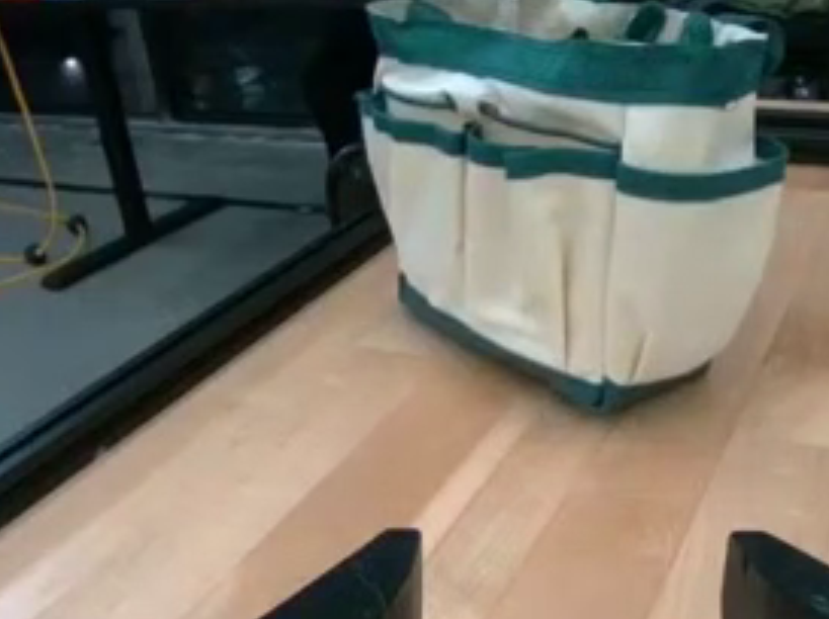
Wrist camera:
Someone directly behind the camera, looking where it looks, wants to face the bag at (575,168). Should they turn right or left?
Right.
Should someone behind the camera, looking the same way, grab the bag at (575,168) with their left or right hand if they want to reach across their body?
Left.
